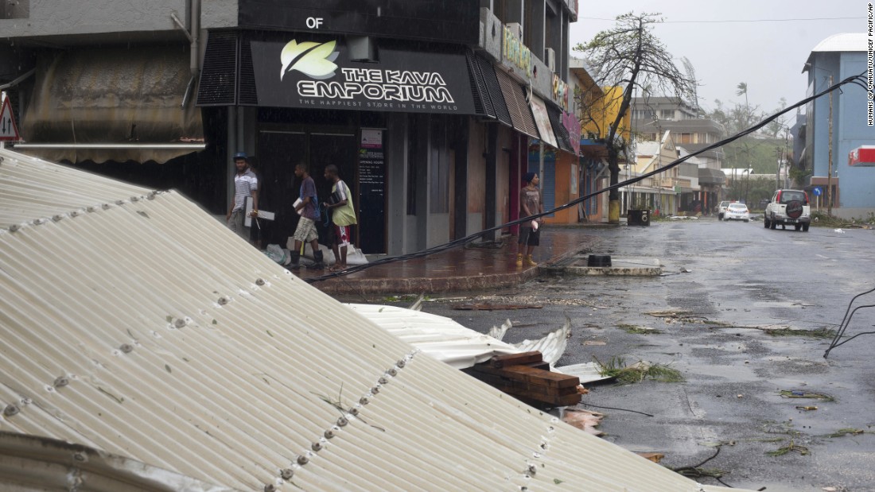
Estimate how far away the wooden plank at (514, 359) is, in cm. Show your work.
Opposite edges: (489, 362), (542, 357)
Physical size ≈ 33.5 cm
Size in pixels = √((542 − 489)² + (362 − 357)²) = 53 px
Focal length ≈ 900 px
Distance = focal length × physical size ÷ size in pixels = 900 × 33.5 ÷ 53 = 568.9 cm
